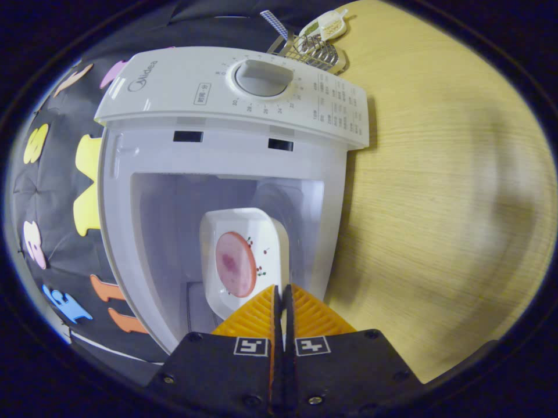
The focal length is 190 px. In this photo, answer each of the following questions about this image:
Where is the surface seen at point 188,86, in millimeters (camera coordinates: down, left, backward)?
(-91, 58, -86)

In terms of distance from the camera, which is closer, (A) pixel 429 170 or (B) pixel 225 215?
(A) pixel 429 170

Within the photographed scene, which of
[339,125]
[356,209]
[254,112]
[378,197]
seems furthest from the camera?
[356,209]

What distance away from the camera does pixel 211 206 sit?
403 millimetres

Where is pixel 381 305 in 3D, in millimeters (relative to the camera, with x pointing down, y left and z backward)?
(119, -114, -157)

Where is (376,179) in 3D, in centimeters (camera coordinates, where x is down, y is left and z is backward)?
(-3.5, -10.1, -17.2)

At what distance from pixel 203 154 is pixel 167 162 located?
0.029 m

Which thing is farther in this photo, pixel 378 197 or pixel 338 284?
pixel 338 284

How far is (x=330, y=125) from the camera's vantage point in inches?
5.24

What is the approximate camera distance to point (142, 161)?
10.8 centimetres

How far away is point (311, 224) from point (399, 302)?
0.142 meters

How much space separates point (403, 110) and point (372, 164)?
0.076 m

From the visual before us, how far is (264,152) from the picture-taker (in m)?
0.150

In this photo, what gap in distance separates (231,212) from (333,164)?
121 mm

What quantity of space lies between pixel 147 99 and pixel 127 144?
0.043 m

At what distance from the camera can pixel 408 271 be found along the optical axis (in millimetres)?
136

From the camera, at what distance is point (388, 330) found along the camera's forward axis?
13.8 cm

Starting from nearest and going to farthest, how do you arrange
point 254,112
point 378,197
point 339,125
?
point 254,112 < point 339,125 < point 378,197

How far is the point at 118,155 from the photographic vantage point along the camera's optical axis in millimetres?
96

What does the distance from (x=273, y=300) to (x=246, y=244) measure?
3.43 inches

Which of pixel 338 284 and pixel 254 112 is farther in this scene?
pixel 338 284

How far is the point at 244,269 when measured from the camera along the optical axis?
0.614ft

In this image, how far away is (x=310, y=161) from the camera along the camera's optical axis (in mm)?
170
